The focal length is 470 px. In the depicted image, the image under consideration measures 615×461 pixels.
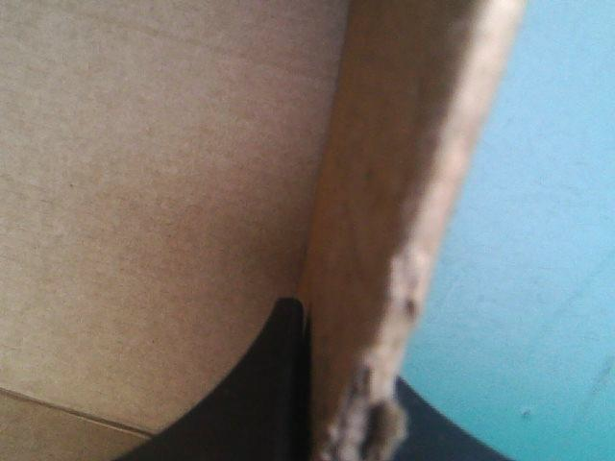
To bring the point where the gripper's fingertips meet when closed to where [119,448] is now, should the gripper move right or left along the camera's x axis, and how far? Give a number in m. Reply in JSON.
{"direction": "left", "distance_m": 0.076}

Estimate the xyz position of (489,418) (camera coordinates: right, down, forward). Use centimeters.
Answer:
(7.7, 8.9, 20.3)

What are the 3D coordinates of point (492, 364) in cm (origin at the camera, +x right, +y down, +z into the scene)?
(7.7, 6.5, 19.9)

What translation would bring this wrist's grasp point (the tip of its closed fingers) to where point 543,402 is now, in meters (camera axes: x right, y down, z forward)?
(0.098, 0.050, 0.079)

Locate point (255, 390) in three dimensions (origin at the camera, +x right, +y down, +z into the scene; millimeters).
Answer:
(-8, 30, 78)

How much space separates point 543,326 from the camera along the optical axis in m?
0.196

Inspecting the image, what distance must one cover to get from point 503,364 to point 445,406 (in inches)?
1.18

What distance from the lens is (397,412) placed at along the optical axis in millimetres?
72

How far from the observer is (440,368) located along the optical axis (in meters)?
0.201

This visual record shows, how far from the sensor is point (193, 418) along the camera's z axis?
0.069 meters

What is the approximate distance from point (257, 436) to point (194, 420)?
0.034 ft

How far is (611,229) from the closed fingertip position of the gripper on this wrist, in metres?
0.139

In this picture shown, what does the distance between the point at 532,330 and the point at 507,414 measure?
0.038 m

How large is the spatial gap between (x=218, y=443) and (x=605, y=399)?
20.2 cm

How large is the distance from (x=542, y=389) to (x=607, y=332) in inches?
1.40

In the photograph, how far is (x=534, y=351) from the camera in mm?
198

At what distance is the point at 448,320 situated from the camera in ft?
0.641

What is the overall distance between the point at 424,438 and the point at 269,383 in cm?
2.7

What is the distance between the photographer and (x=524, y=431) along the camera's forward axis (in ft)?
0.668

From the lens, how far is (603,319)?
19.7cm

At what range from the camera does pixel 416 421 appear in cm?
6.9
